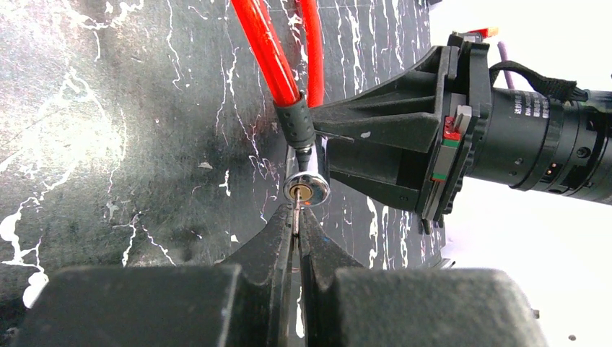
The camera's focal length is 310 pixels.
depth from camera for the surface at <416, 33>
around 59.9 centimeters
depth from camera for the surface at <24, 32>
around 11.7 centimeters
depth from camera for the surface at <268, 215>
around 22.2 centimeters
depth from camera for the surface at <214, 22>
around 19.3 centimeters
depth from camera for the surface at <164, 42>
around 16.4 centimeters
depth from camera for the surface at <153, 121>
around 15.6 centimeters
